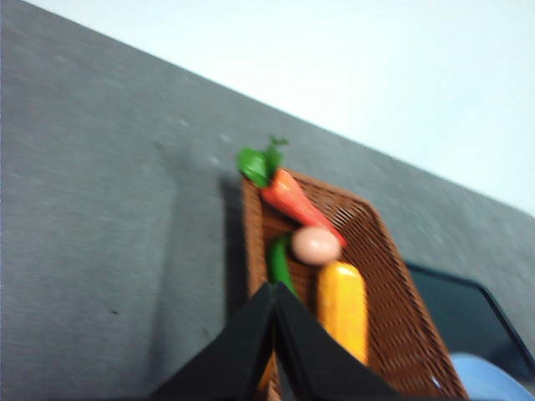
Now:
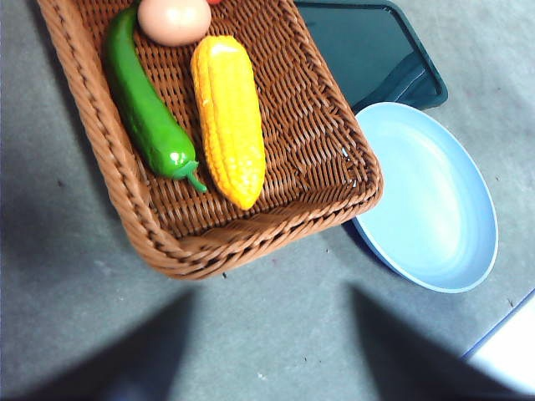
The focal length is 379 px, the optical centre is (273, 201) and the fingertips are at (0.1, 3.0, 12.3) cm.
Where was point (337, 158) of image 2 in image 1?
[429, 387]
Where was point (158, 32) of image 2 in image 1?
[301, 253]
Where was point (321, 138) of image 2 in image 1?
[414, 365]
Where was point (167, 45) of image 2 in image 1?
[304, 263]
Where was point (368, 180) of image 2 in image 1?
out of view
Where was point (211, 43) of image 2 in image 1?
[338, 266]
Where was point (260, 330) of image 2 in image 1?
out of view
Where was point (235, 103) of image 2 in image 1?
[350, 310]
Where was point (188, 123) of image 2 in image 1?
[310, 314]
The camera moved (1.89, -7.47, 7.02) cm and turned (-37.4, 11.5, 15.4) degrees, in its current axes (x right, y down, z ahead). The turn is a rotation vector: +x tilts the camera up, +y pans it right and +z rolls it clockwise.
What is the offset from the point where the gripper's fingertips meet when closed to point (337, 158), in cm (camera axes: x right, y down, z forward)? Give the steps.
Match in image 1: (429, 387)
Lens distortion: small
Without the rotation = (429, 387) rotated by (37.4, -11.5, -15.4) degrees = (345, 92)
Disparity in y = 92 - 158 = -66 px
Pixels from centre = 92 - 201 = -109 px
Depth = (focal length * move down - pixels from centre * move ahead) / disparity = (379 * (-7.47) - (-109) * 7.02) / (-66) = (-2831.13 - (-765.18)) / (-66) = -2065.95 / (-66) = 31.3 cm
Right of the camera = (x - centre x) * depth / focal length = (337 - 273) * 31.3 / 379 = 5.3 cm
Down from the camera = (y - centre y) * depth / focal length = (158 - 201) * 31.3 / 379 = -3.6 cm
Offset = (right, down, depth) - fingertips = (5.3, -3.6, 31.3) - (0.1, 3.0, 12.3) = (5.2, -6.6, 19.0) cm
Between the fingers? no
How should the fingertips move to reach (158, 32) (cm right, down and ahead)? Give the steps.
Match in image 1: (301, 253)
Lens distortion: small
Without the rotation = (301, 253) rotated by (37.4, -11.5, -15.4) degrees = (198, -12)
Disparity in y = -12 - 32 = -44 px
Pixels from centre = -12 - 201 = -213 px
Depth = (focal length * move down - pixels from centre * move ahead) / disparity = (379 * (-7.47) - (-213) * 7.02) / (-44) = (-2831.13 - (-1495.26)) / (-44) = -1335.87 / (-44) = 30.4 cm
Right of the camera = (x - centre x) * depth / focal length = (158 - 273) * 30.4 / 379 = -9.2 cm
Down from the camera = (y - centre y) * depth / focal length = (32 - 201) * 30.4 / 379 = -13.6 cm
Offset = (right, down, depth) - fingertips = (-9.2, -13.6, 30.4) - (0.1, 3.0, 12.3) = (-9.3, -16.6, 18.1) cm
Between the fingers? no
